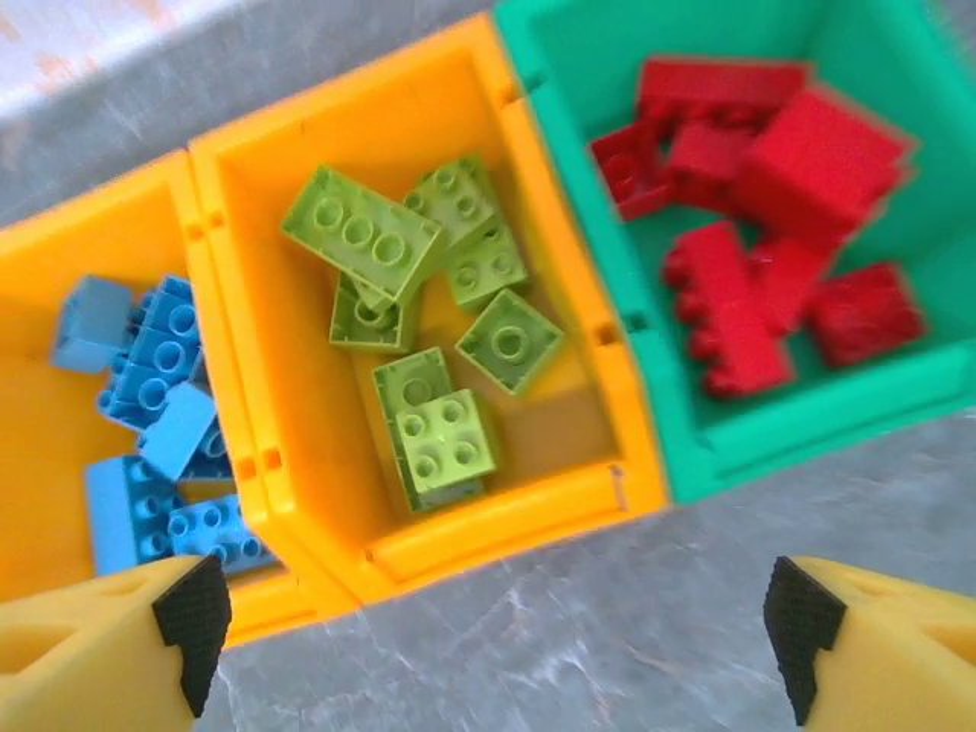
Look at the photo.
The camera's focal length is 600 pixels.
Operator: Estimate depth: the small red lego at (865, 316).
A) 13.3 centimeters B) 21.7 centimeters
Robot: B
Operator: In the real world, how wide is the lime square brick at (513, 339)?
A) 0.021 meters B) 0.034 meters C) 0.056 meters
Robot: B
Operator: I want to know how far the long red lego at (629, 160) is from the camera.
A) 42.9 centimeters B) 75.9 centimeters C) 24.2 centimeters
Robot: C
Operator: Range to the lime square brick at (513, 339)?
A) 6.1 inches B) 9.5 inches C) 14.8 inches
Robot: B
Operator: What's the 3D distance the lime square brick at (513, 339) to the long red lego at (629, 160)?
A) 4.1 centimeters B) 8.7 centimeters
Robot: B
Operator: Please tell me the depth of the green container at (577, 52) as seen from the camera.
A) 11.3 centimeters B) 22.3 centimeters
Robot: B
